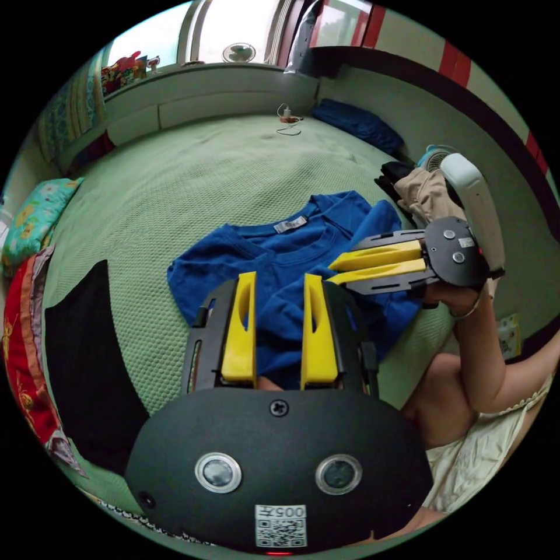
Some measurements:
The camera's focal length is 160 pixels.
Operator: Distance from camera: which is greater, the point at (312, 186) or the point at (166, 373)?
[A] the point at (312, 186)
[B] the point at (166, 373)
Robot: A
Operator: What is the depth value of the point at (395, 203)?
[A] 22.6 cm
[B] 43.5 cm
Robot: B
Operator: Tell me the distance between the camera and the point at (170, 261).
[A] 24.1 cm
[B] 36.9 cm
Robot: A
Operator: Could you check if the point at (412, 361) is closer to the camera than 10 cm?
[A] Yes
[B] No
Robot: B
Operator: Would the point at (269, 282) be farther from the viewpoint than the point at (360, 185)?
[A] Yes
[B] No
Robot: B
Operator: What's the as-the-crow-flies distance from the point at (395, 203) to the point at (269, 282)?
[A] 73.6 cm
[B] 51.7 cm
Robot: B
